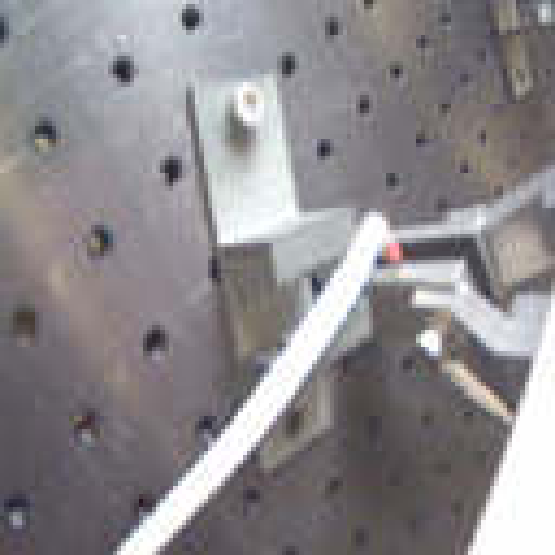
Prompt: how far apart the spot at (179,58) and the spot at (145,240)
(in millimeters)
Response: 39 millimeters

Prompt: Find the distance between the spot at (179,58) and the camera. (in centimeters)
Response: 11.6 centimeters

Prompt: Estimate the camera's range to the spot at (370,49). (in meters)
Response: 0.160 meters

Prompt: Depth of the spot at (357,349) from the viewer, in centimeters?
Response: 15.6 centimeters

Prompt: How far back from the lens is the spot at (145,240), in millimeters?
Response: 112 millimeters

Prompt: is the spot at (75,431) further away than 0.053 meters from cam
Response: yes

